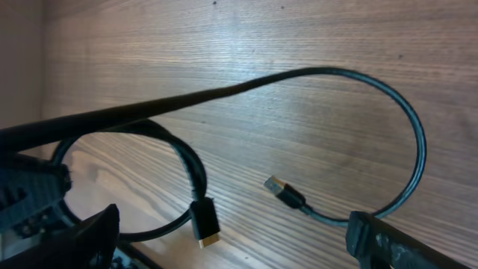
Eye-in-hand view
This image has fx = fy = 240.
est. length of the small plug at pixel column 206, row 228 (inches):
1.1
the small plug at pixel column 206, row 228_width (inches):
0.6
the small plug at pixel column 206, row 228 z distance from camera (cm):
14.8
